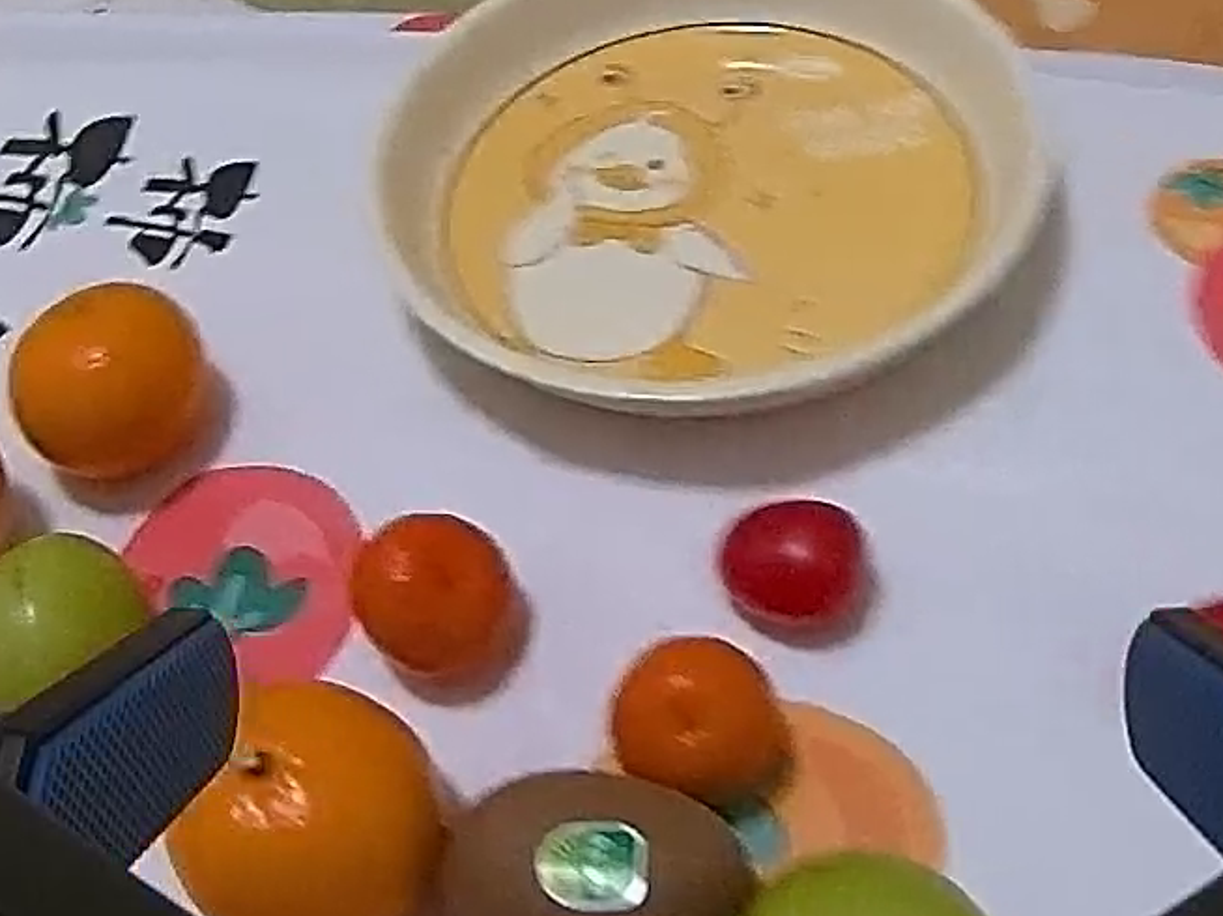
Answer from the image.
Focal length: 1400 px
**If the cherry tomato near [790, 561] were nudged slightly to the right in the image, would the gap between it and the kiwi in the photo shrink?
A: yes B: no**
B: no

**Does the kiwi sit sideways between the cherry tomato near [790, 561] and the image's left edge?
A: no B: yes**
B: yes

